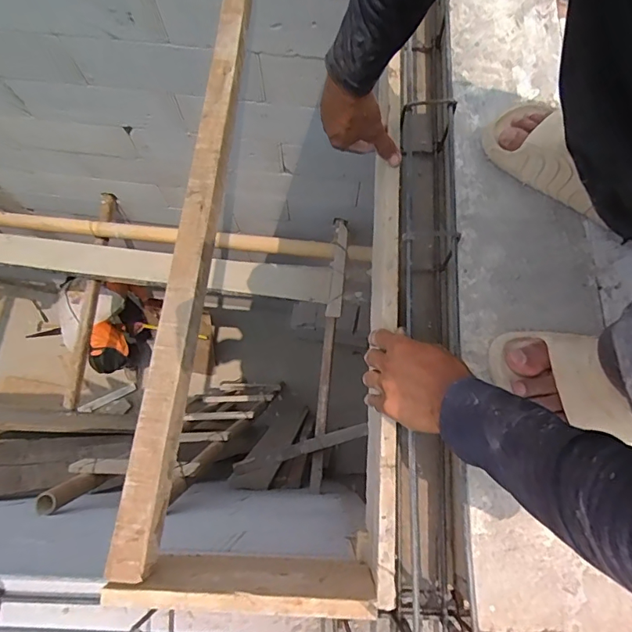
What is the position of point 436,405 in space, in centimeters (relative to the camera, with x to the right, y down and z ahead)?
(11.9, 8.6, 47.0)

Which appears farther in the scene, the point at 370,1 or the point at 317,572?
the point at 317,572

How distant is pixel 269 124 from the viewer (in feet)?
5.11

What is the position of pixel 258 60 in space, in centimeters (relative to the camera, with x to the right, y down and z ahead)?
(-16.3, -72.7, 126.4)

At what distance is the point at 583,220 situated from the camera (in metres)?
0.60

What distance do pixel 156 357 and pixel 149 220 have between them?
2.15m

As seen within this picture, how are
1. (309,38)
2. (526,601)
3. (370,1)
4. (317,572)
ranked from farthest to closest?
1. (309,38)
2. (317,572)
3. (526,601)
4. (370,1)

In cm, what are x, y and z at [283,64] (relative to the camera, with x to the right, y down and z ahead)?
(-9.3, -72.3, 127.9)

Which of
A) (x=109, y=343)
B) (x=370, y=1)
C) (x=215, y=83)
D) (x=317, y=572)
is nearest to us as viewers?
(x=370, y=1)

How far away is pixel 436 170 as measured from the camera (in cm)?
70.5

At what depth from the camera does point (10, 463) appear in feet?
4.82

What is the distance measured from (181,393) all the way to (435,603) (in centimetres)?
37.9

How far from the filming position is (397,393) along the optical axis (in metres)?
0.48

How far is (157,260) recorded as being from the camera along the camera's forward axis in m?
2.14

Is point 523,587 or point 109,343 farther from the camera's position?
point 109,343

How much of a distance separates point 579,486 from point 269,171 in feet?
5.52

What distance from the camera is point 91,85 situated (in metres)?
1.52

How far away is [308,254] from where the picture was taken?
2088 mm

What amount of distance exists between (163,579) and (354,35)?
0.60 meters

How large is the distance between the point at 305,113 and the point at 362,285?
2.551 feet

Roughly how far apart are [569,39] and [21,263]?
2342 mm

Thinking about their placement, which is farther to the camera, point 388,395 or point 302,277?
point 302,277

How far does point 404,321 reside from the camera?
566 mm
